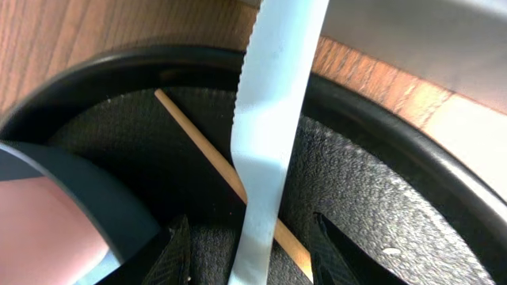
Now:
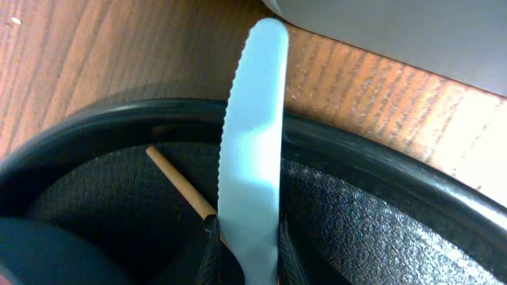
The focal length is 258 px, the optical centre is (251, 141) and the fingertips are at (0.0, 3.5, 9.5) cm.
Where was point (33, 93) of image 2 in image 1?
[35, 49]
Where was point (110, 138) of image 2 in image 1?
[121, 80]
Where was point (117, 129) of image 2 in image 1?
[127, 71]
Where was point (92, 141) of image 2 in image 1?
[104, 82]
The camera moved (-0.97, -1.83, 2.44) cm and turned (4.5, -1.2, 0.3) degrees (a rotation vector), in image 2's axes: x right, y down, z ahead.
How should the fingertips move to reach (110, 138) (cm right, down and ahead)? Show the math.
In image 1: (121, 80)
Lens distortion: small
Corrected for the turn = (121, 80) rotated by (-4.5, 1.2, -0.3) degrees = (129, 102)
Shift in y = 102 − 138 = -36 px
Pixels from centre = 102 − 141 = -39 px
Depth = (focal length × move down − pixels from centre × move ahead) / shift = (258 × (-1.83) − (-39) × 2.44) / (-36) = (-472.14 − (-95.16)) / (-36) = -376.98 / (-36) = 10.5 cm
Right of the camera = (x − centre x) × depth / focal length = (110 − 251) × 10.5 / 258 = -5.7 cm
Down from the camera = (y − centre y) × depth / focal length = (138 − 141) × 10.5 / 258 = -0.1 cm
Offset = (right, down, depth) − fingertips = (-5.7, -0.1, 10.5) − (0.0, 3.5, 9.5) = (-5.7, -3.6, 1.0) cm
Would closing now pinch that exact spot? no
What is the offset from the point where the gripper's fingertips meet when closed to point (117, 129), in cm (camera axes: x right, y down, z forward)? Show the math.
In image 1: (127, 71)
Lens distortion: small
Corrected for the turn = (127, 71) rotated by (-4.5, 1.2, -0.3) degrees = (135, 94)
Shift in y = 94 − 129 = -35 px
Pixels from centre = 94 − 141 = -47 px
Depth = (focal length × move down − pixels from centre × move ahead) / shift = (258 × (-1.83) − (-47) × 2.44) / (-35) = (-472.14 − (-114.68)) / (-35) = -357.46 / (-35) = 10.2 cm
Right of the camera = (x − centre x) × depth / focal length = (117 − 251) × 10.2 / 258 = -5.3 cm
Down from the camera = (y − centre y) × depth / focal length = (129 − 141) × 10.2 / 258 = -0.5 cm
Offset = (right, down, depth) − fingertips = (-5.3, -0.5, 10.2) − (0.0, 3.5, 9.5) = (-5.3, -4.0, 0.7) cm
Would closing now pinch that exact spot? no
